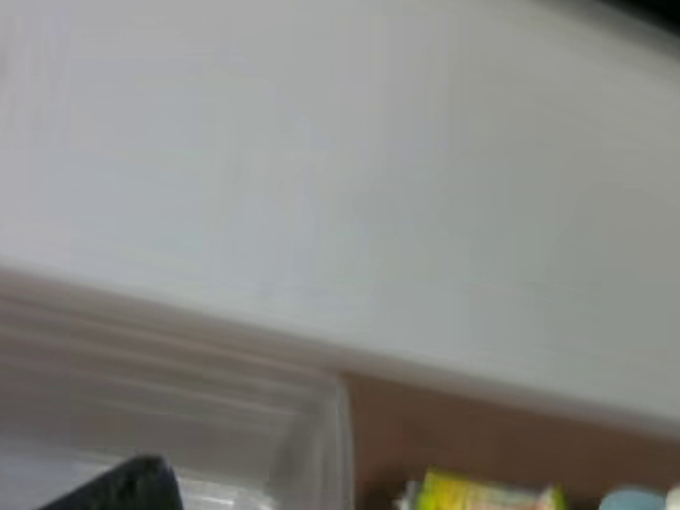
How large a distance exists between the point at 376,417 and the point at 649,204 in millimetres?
332

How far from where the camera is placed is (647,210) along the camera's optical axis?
62.1 cm

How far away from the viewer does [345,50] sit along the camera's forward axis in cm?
55.8

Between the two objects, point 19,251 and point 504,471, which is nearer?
point 504,471

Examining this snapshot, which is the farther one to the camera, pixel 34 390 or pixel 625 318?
pixel 625 318

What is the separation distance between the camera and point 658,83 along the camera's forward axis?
0.572 meters

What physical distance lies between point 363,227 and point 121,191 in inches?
7.94

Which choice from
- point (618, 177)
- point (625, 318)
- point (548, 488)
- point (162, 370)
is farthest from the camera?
point (625, 318)

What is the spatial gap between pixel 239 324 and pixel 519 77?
337 mm

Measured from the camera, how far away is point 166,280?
24.91 inches

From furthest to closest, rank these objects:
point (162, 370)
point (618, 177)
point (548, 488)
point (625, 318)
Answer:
point (625, 318), point (618, 177), point (548, 488), point (162, 370)

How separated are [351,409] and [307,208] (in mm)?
178

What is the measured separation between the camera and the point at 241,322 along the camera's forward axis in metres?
0.651

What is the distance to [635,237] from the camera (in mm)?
631

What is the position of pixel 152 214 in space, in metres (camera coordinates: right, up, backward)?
(-0.153, 0.034, -0.607)

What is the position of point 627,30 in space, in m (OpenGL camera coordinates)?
(0.254, 0.201, -0.562)

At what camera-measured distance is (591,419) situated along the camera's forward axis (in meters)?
0.661

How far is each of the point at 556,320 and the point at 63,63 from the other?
48.8cm

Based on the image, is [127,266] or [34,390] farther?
[127,266]

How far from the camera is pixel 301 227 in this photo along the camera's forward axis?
24.23 inches

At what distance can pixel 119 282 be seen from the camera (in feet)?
2.074

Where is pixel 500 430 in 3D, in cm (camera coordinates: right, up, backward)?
(14.7, -16.1, -60.2)

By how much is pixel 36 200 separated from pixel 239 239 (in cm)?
16.0
